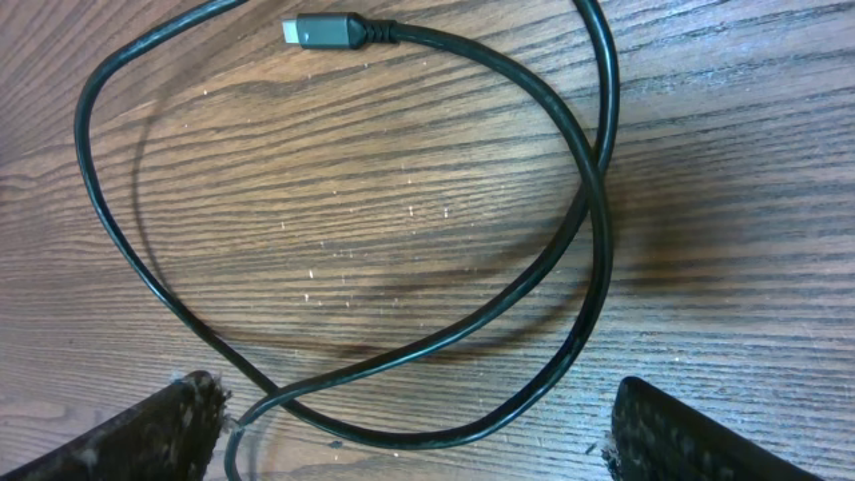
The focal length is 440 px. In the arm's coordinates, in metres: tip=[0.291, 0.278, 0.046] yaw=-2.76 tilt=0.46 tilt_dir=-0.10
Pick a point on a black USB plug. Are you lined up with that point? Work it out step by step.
Black USB plug: at (318, 31)
Going straight down, the gripper lands at: (482, 322)
Offset right in the picture ≈ -0.059 m
Offset up in the picture ≈ 0.089 m
Picture right, in the arm's axes = (cos(yaw), sin(yaw)) = (cos(-2.76), sin(-2.76)) = (-0.928, -0.372)
Picture up, in the arm's axes = (-sin(yaw), cos(yaw)) = (0.372, -0.928)
Move = offset right · picture right + offset up · picture up = -0.059 · (-0.928, -0.372) + 0.089 · (0.372, -0.928) = (0.088, -0.061) m
Goal = tip + move = (0.291, 0.278) + (0.088, -0.061) = (0.379, 0.217) m
Distance to move = √(0.088² + (-0.061)²) = 0.107 m
Lined up (within 0.02 m)? 0.107 ≥ 0.02, so no
